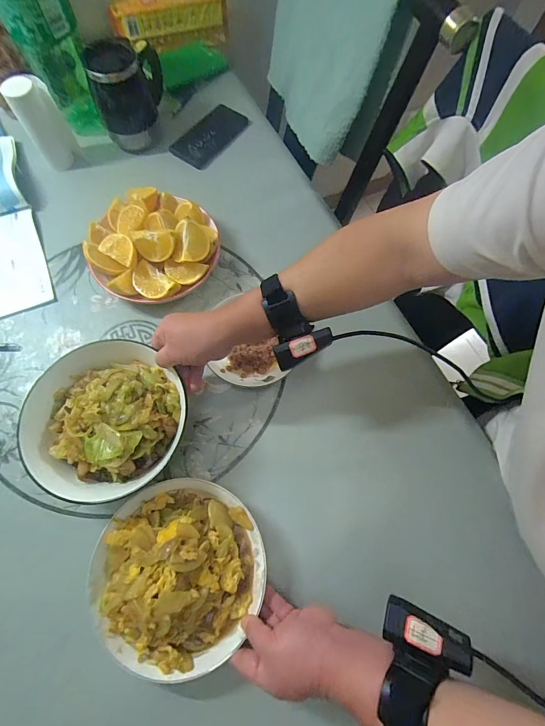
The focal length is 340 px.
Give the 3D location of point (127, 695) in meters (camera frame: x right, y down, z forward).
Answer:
(-0.192, 0.440, 0.448)

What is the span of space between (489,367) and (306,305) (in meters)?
0.381

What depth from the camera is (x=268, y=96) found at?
0.813 metres

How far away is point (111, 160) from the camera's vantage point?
622mm

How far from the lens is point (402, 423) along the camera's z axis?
1.605ft

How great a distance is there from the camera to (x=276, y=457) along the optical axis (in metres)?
0.468

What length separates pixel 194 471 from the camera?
0.455 meters

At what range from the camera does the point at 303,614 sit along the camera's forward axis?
0.358 meters

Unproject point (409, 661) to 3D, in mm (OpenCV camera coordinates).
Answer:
(117, 256, 289)

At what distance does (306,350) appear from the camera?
1.265 ft

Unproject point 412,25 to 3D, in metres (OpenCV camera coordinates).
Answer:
(0.203, -0.490, 0.491)

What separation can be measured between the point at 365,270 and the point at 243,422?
0.265m

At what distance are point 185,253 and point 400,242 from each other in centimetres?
30.2

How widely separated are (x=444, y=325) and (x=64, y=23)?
2.501 feet

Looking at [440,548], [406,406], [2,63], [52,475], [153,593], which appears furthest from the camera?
[2,63]

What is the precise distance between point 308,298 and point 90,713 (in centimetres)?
57.6

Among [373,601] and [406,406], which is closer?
[373,601]

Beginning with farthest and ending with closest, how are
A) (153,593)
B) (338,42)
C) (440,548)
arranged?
(338,42), (440,548), (153,593)

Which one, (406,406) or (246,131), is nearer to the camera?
(406,406)

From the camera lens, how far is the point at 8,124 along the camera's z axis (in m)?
0.622

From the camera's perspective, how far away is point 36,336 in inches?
20.05

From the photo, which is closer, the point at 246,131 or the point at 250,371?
the point at 250,371

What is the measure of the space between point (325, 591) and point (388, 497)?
0.142m
